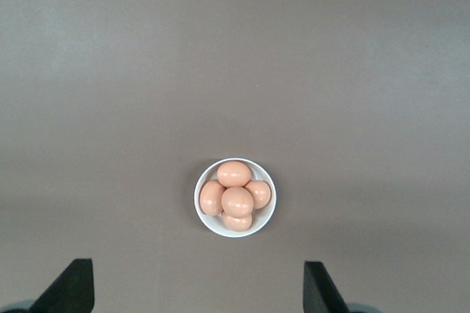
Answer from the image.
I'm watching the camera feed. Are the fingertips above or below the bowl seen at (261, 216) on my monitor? below
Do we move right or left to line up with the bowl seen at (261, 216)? right
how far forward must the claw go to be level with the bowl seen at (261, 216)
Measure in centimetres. about 36 centimetres
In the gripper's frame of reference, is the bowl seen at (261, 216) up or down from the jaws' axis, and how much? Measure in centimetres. 10 centimetres down
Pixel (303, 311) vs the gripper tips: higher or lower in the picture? lower
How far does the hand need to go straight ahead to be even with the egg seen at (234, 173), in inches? about 14 inches
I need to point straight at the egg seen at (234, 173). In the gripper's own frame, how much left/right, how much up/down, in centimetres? 3 centimetres to the right; 3 centimetres down
